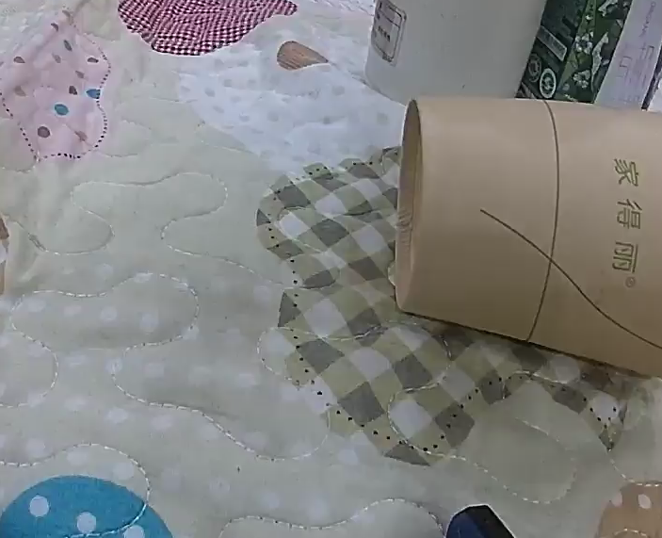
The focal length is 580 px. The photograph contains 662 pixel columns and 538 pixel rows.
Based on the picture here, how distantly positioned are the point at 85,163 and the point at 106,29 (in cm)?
9.4

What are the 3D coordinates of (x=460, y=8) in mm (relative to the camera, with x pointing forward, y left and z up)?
(190, -49, 93)

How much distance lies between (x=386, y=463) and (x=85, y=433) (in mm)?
65

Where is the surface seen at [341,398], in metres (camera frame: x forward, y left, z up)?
(0.129, -0.003, -0.029)

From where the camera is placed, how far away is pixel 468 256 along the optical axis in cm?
11.8

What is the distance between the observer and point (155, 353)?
0.128 m

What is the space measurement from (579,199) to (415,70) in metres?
0.117

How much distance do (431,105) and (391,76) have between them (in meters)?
0.101

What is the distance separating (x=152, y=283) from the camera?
0.463 ft

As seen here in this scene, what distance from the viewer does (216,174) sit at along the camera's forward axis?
17.5 cm

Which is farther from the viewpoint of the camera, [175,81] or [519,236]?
[175,81]

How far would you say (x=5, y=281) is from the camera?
5.21 inches

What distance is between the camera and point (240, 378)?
0.128m

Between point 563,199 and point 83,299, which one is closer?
point 563,199

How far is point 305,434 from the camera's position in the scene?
0.121 m

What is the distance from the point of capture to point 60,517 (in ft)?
0.317

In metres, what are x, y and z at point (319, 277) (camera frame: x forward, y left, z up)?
(0.152, 0.003, -0.002)

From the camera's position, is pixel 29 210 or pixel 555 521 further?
pixel 29 210

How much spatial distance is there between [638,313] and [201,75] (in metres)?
0.176

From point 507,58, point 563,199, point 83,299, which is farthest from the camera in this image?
point 507,58

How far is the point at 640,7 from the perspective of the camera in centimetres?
17.4

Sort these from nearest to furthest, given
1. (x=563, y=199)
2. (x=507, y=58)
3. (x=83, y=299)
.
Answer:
1. (x=563, y=199)
2. (x=83, y=299)
3. (x=507, y=58)

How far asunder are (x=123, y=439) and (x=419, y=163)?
0.086 meters
